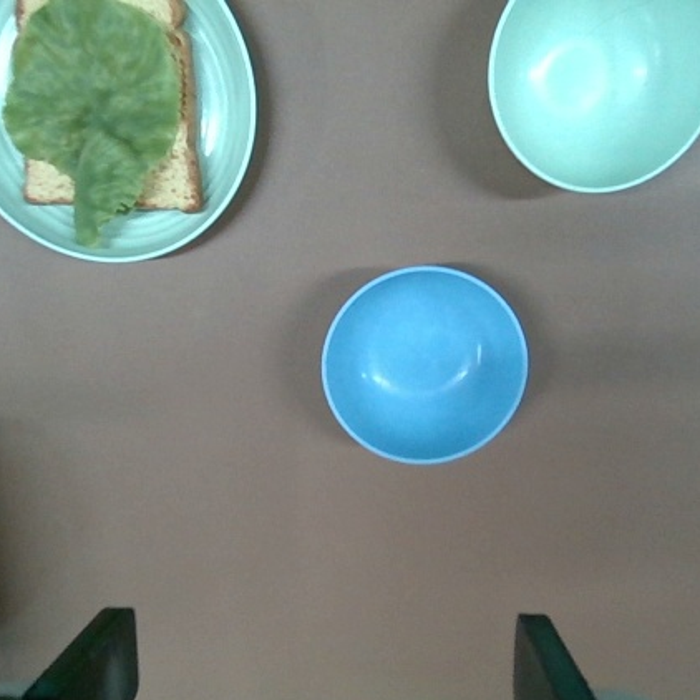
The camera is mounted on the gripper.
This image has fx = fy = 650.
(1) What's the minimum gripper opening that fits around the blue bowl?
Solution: approx. 13.7 centimetres
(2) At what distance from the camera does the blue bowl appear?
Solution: approx. 47.2 centimetres
